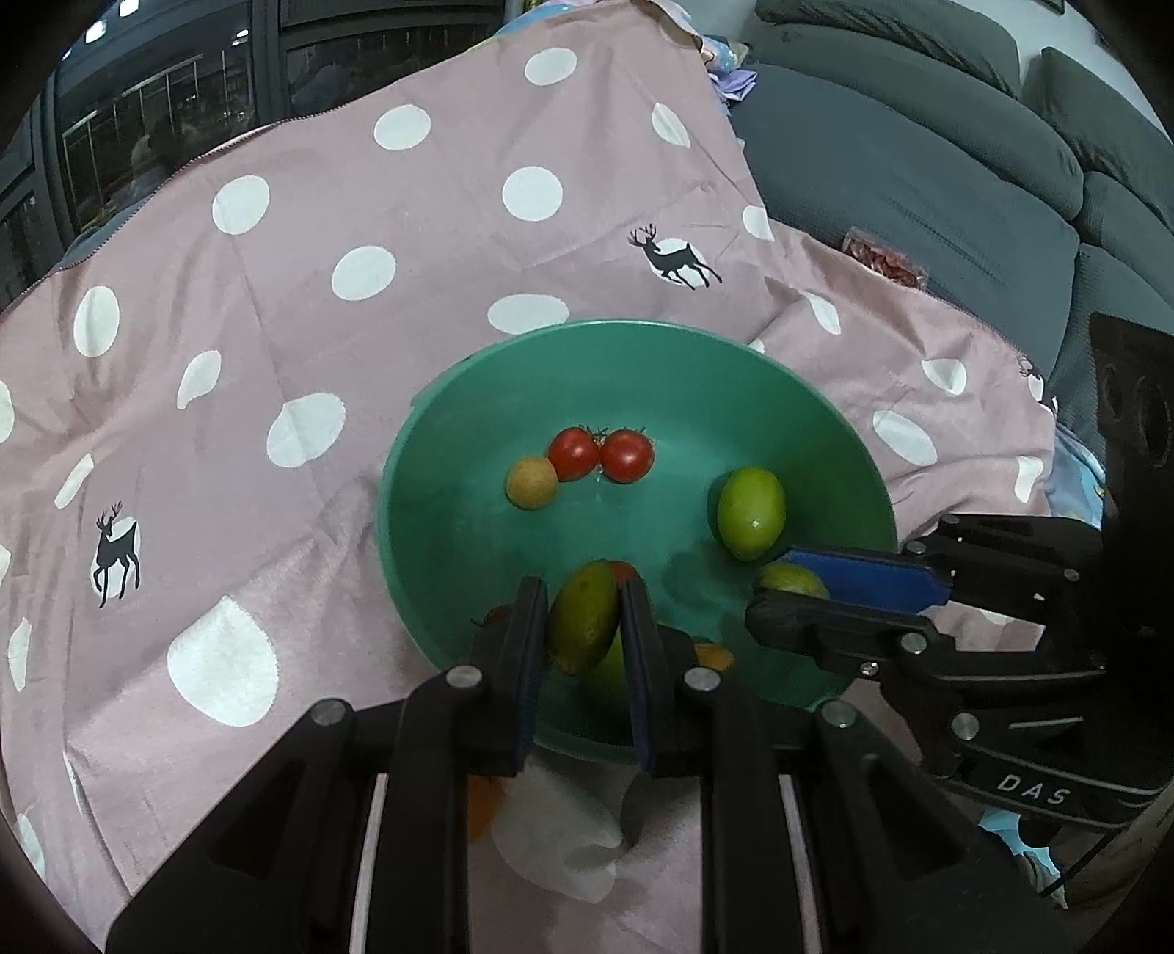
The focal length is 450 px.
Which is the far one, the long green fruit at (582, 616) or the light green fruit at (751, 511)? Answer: The light green fruit.
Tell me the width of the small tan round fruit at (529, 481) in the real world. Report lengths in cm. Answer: 2.8 centimeters.
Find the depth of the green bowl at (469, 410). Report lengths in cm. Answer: 21.0 centimeters.
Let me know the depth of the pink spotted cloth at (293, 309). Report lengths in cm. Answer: 34.6 centimeters.
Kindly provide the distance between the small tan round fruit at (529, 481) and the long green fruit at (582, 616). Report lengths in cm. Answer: 12.9 centimeters.
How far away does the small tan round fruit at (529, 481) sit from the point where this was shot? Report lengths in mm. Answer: 230 millimeters.
